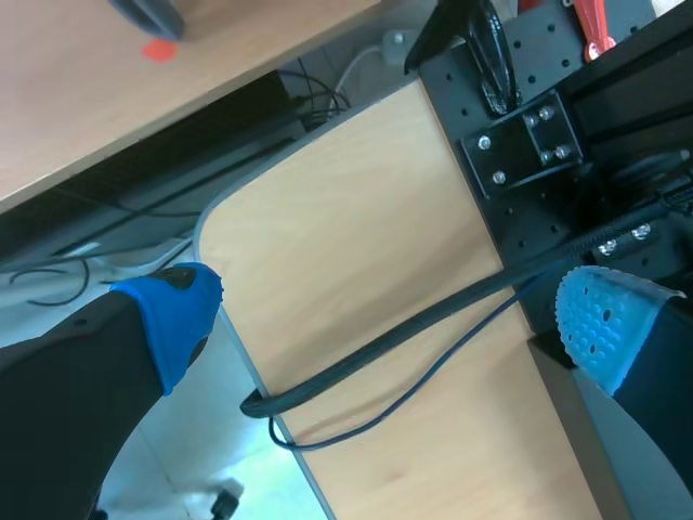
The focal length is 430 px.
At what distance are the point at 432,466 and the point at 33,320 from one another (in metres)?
1.112

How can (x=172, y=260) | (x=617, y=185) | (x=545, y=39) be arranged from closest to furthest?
(x=617, y=185)
(x=545, y=39)
(x=172, y=260)

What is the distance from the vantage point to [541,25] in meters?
0.338

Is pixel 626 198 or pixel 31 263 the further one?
pixel 31 263

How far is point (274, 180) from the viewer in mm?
358

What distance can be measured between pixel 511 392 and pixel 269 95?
16.70 inches

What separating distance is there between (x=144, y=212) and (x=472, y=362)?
0.490 meters

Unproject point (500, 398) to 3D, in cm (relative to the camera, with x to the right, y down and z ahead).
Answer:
(13.6, 11.7, 38.3)

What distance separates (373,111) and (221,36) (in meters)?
0.143

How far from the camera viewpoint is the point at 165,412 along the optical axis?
1.128 m

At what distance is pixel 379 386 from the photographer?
14.93 inches

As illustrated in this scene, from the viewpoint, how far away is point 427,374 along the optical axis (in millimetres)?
375

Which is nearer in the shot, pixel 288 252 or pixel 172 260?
pixel 288 252

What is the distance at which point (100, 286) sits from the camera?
1067 mm

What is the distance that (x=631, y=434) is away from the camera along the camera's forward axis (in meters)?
0.308

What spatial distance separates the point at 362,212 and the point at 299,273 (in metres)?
0.075

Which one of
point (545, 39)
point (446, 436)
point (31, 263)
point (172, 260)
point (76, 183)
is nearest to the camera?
point (545, 39)

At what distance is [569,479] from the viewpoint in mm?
392

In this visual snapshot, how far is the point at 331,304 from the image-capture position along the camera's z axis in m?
0.371

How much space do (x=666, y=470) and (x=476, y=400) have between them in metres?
0.142

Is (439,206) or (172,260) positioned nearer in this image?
(439,206)

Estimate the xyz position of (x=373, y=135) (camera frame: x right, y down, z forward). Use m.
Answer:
(0.019, -0.110, 0.355)

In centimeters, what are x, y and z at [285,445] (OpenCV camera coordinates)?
(-5.9, 16.2, 38.7)
